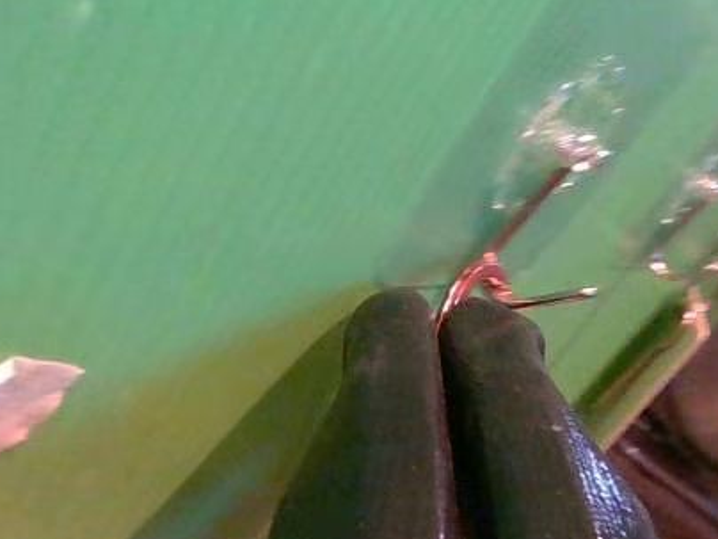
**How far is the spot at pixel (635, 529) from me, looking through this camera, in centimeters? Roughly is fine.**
roughly 6 cm

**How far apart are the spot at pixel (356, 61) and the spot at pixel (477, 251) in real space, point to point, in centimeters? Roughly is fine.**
roughly 4 cm

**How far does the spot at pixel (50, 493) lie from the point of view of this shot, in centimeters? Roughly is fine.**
roughly 9 cm

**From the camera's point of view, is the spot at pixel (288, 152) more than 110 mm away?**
no

